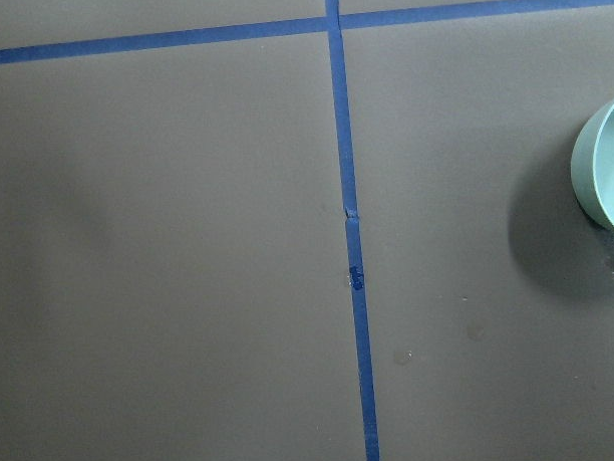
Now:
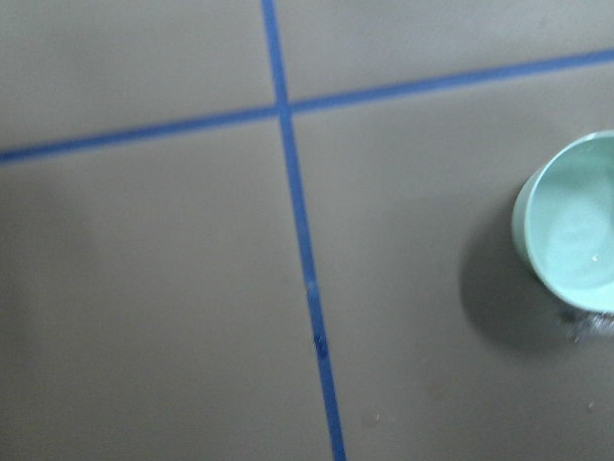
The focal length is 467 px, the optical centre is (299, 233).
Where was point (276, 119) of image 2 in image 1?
[325, 30]
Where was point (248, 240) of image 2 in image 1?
[287, 161]
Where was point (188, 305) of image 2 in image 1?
[220, 226]
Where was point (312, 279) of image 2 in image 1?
[353, 207]
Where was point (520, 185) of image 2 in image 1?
[583, 122]
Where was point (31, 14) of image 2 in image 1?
out of view
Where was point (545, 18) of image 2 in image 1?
out of view
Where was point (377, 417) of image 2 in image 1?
[410, 356]
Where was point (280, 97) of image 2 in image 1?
[330, 7]
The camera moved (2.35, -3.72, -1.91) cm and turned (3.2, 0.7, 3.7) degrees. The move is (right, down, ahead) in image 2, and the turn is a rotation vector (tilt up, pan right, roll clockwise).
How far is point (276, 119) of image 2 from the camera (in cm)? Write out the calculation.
Match in image 1: (325, 30)
Lens distortion: small
Corrected for the turn = (325, 30) rotated by (-3.2, -0.7, -3.7) degrees = (307, 59)
Disparity in y = 59 − 119 = -60 px
Pixels from centre = 59 − 233 = -174 px
Depth = (focal length × move down − pixels from centre × move ahead) ÷ disparity = (467 × (-3.72) − (-174) × (-1.91)) ÷ (-60) = (-1737.24 − 332.34) ÷ (-60) = -2069.58 ÷ (-60) = 34.5 cm
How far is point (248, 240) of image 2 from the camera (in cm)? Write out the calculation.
Match in image 1: (287, 161)
Lens distortion: small
Corrected for the turn = (287, 161) rotated by (-3.2, -0.7, -3.7) degrees = (278, 189)
Disparity in y = 189 − 240 = -51 px
Pixels from centre = 189 − 233 = -44 px
Depth = (focal length × move down − pixels from centre × move ahead) ÷ disparity = (467 × (-3.72) − (-44) × (-1.91)) ÷ (-51) = (-1737.24 − 84.04) ÷ (-51) = -1821.28 ÷ (-51) = 35.7 cm
